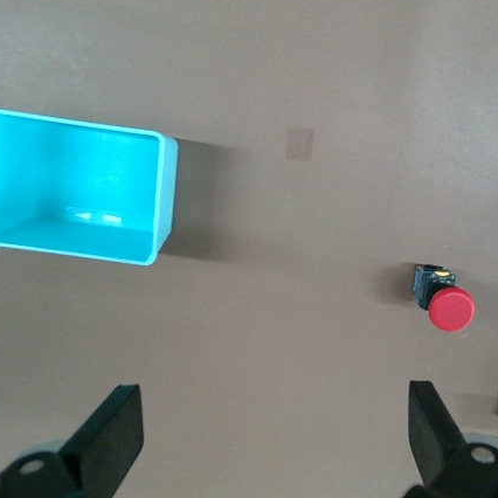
From this photo, how wide is the red button (centimeters)? No need to be exact. Write numbers in words. -> Four centimetres.
What's the depth to the red button (centimeters)? No need to be exact. Write numbers in words. -> Thirty-seven centimetres.
